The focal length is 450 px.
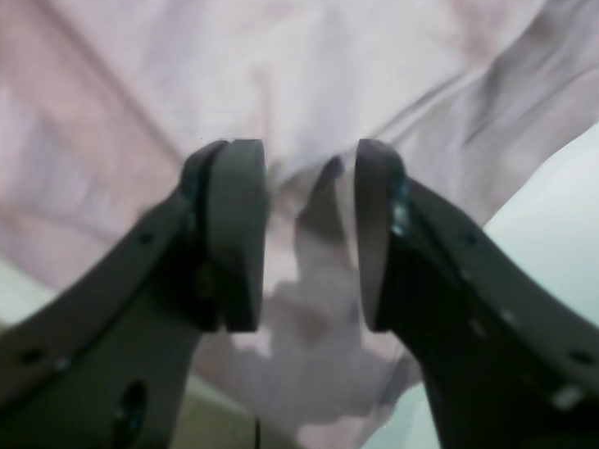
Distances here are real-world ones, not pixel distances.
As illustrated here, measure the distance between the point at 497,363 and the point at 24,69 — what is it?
0.547 feet

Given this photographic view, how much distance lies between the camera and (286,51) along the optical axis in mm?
153

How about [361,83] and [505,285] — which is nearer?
[505,285]

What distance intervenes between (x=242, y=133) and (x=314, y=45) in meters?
0.039

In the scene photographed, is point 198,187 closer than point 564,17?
Yes

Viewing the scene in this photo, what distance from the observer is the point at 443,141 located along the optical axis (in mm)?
160

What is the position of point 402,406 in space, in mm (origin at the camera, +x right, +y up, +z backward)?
(47, -82, -205)

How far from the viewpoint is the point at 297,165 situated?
0.517 ft

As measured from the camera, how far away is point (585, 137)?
0.182m

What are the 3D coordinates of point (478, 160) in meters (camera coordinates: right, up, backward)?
(0.068, 0.025, -0.166)

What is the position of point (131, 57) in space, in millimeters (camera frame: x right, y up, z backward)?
(-56, 56, -152)

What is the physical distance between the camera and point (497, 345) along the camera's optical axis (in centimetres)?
6.0

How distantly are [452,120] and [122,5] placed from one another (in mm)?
120

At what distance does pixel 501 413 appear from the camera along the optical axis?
6.2 cm

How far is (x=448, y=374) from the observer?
77 mm

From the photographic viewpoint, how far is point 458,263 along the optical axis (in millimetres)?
71

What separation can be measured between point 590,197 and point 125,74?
195mm

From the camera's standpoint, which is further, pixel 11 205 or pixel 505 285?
pixel 11 205

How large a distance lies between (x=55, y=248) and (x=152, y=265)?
0.107m

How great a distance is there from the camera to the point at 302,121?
6.11 inches

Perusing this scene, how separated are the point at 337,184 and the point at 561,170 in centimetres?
10.3
